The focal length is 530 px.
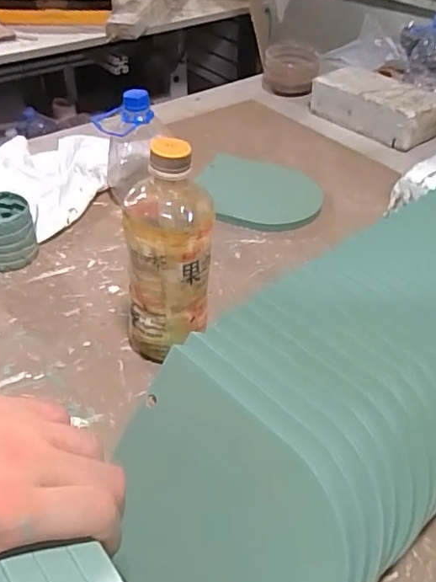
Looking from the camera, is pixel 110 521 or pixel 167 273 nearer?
pixel 110 521

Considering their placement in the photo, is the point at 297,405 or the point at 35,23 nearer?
the point at 297,405

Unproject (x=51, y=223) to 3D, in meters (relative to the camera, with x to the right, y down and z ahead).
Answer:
(-0.201, -0.081, 0.646)

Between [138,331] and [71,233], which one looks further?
[71,233]

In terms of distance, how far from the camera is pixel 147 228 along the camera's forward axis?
0.393 meters

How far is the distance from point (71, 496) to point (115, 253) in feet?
1.411

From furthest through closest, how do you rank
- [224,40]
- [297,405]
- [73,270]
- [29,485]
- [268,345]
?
[224,40]
[73,270]
[268,345]
[297,405]
[29,485]

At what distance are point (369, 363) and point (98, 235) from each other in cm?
41.6

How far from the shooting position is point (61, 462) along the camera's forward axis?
234 mm

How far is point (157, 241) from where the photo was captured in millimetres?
396

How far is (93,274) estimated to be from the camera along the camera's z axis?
59.1 cm

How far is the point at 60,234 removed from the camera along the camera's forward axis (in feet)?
2.118

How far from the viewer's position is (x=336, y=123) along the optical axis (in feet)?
2.953

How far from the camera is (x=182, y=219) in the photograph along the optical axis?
392 mm

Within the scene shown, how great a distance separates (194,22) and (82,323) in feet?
3.992

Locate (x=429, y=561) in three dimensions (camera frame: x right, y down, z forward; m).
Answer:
(0.146, 0.186, 0.363)

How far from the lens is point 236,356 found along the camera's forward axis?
33.9cm

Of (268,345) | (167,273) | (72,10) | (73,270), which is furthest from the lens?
(72,10)

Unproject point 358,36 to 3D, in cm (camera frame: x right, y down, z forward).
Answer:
(33.5, -60.4, 127.6)

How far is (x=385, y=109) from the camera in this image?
0.825m

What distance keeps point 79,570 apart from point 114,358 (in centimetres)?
28.5

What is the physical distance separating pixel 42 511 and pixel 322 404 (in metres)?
0.165

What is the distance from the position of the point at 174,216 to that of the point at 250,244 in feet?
0.826
